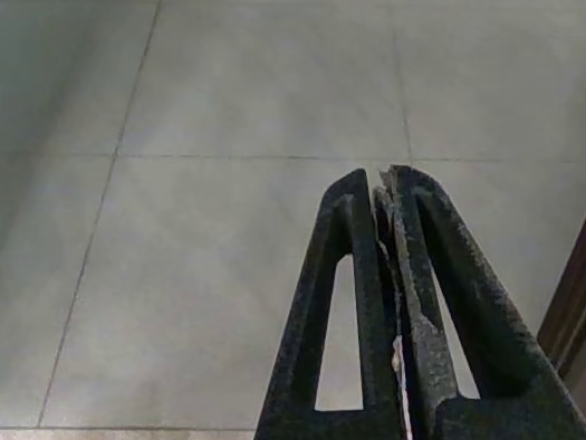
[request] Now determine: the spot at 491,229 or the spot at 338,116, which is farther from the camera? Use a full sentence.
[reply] From the camera's viewpoint, the farther of the spot at 491,229 and the spot at 338,116 is the spot at 338,116.
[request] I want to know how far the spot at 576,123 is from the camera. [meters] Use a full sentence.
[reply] The spot at 576,123 appears at a camera distance of 1.5 m.
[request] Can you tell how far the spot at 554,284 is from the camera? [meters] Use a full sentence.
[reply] The distance between the lens and the spot at 554,284 is 1.2 m.
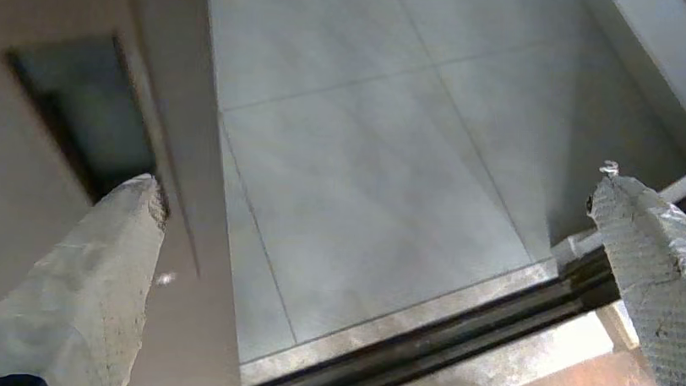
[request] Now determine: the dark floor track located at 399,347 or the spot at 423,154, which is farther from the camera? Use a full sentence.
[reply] From the camera's viewpoint, the farther of the dark floor track located at 399,347 and the spot at 423,154 is the spot at 423,154.
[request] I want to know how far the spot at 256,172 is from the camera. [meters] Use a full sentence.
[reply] The spot at 256,172 appears at a camera distance of 1.3 m.
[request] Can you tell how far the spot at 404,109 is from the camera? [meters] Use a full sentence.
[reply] The distance between the lens and the spot at 404,109 is 1.5 m.
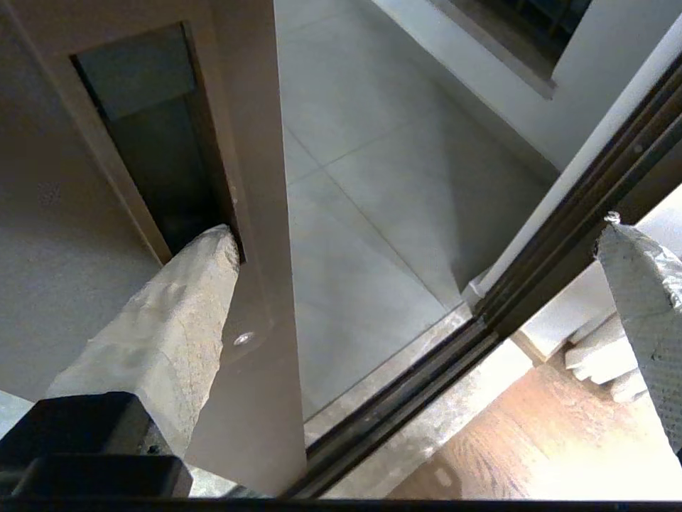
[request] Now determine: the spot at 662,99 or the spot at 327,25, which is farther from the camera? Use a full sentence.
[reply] From the camera's viewpoint, the farther of the spot at 662,99 and the spot at 327,25 is the spot at 327,25.
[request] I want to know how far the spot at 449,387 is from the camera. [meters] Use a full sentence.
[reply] The spot at 449,387 appears at a camera distance of 1.1 m.
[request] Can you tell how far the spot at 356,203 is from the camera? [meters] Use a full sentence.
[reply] The distance between the lens and the spot at 356,203 is 1.4 m.
